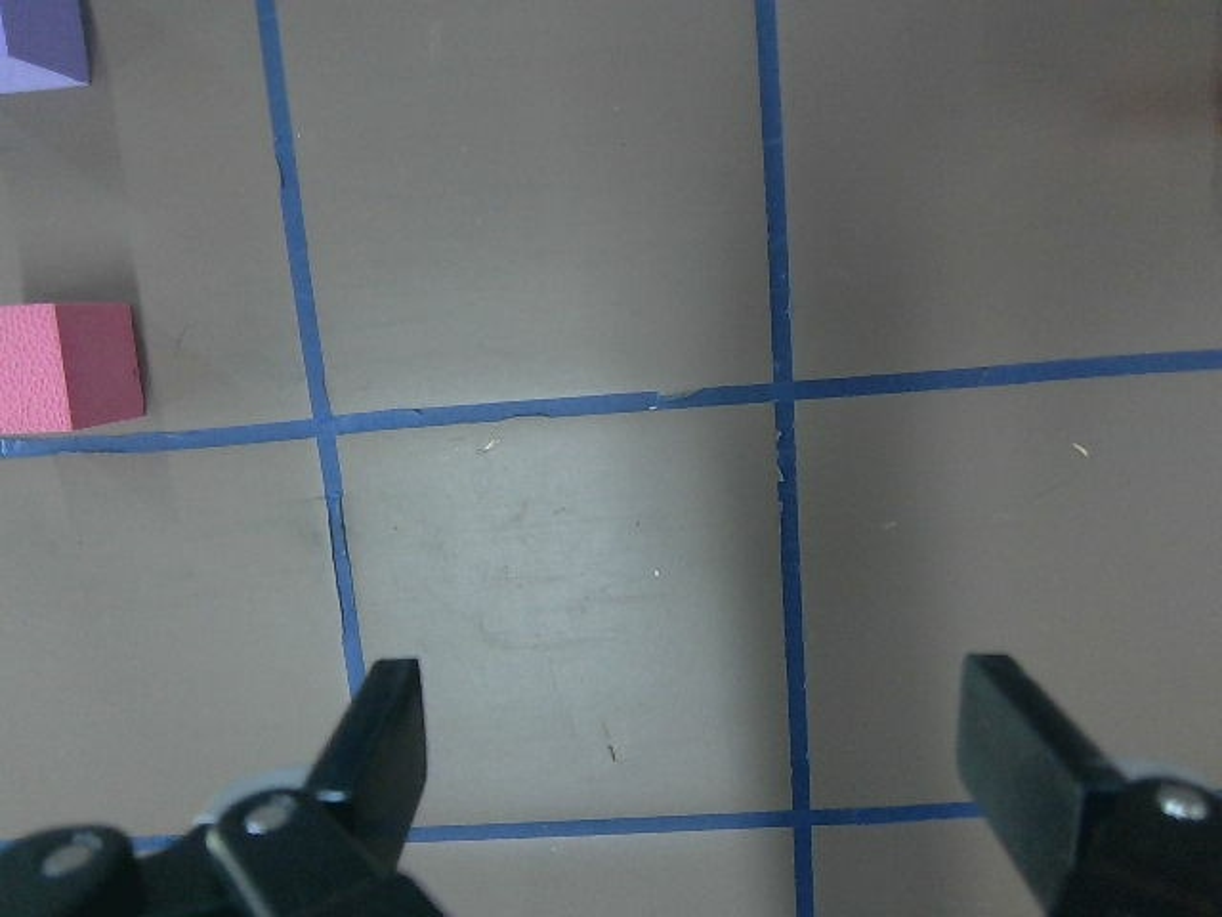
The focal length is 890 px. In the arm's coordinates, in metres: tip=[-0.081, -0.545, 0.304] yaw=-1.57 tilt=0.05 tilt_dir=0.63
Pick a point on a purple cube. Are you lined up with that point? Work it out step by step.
Purple cube: pixel (44, 56)
Spot straight below the gripper: (682, 434)
Error right in the picture ≈ -0.296 m
Error up in the picture ≈ 0.184 m
Picture right, in the arm's axes = (cos(yaw), sin(yaw)) = (cos(-1.57), sin(-1.57)) = (0.001, -1.000)
Picture up, in the arm's axes = (-sin(yaw), cos(yaw)) = (1.000, 0.001)
Move = error right × picture right + error up × picture up = -0.296 × (0.001, -1.000) + 0.184 × (1.000, 0.001) = (0.184, 0.296) m
Goal = tip + move = (-0.081, -0.545) + (0.184, 0.296) = (0.103, -0.249) m
Length of the move = √(0.184² + 0.296²) = 0.349 m
Lined up (within 0.02 m)? 0.349 ≥ 0.02, so no
